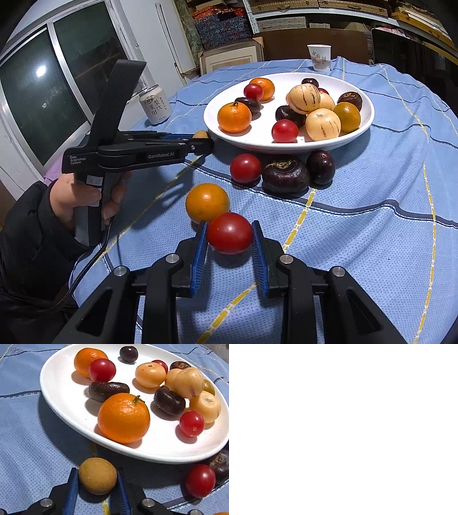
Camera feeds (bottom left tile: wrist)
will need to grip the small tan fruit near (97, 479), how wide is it About 2.9 cm across.
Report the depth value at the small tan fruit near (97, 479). The camera is 10.6 cm from the small tan fruit near (97, 479).
